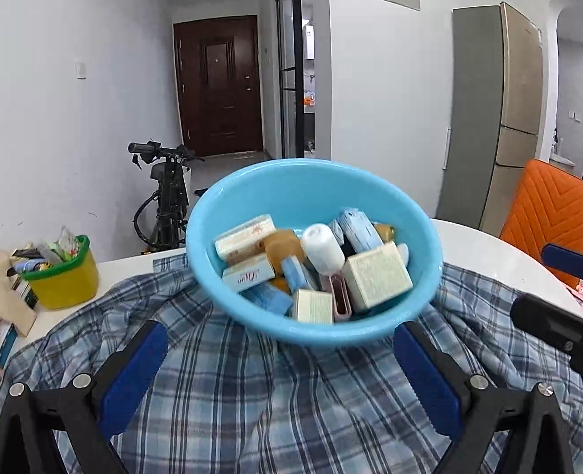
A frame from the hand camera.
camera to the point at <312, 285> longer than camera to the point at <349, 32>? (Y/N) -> N.
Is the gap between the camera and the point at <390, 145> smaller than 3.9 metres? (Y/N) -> Y.
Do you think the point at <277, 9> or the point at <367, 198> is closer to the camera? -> The point at <367, 198>.
